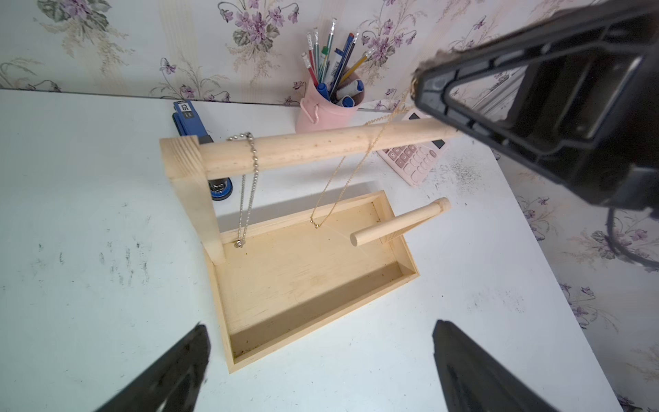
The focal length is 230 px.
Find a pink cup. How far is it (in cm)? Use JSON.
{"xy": [321, 115], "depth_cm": 36.8}
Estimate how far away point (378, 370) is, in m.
0.341
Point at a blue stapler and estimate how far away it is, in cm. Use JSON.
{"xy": [188, 123], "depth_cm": 33.4}
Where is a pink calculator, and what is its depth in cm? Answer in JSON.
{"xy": [413, 159], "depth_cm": 50.2}
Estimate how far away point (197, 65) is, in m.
0.371
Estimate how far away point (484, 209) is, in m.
0.551
